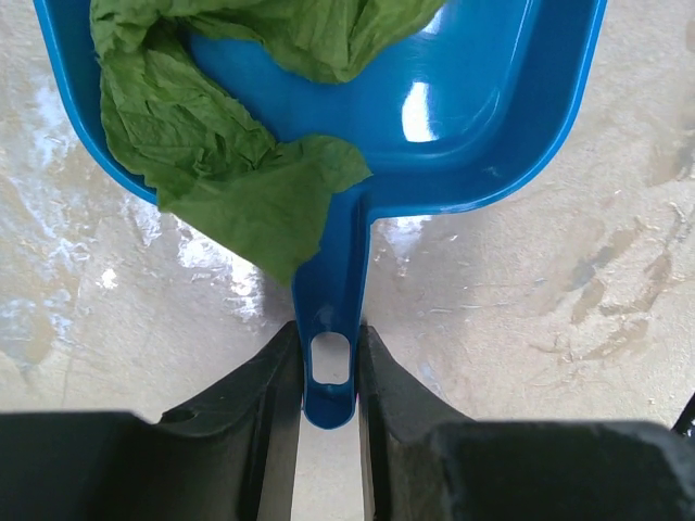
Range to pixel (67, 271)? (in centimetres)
13.4 centimeters
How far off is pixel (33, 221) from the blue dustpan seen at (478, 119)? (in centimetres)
13.5 centimeters
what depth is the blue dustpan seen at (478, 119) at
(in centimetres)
11.8 centimeters
